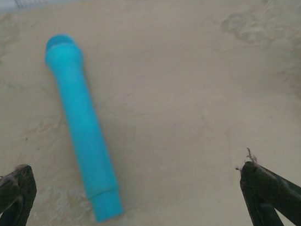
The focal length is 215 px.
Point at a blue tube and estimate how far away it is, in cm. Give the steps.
Location: (82, 129)
Endpoints: (69, 131), (98, 122)
Apparent span = √((98 - 69)² + (131 - 122)²) = 30 px
Physical span ≈ 3.2 cm
Distance = focal length × physical span / apparent span = 215 × 3.2 / 30 = 22.9 cm
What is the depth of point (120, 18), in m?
0.368
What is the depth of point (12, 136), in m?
0.258
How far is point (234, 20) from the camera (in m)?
0.345
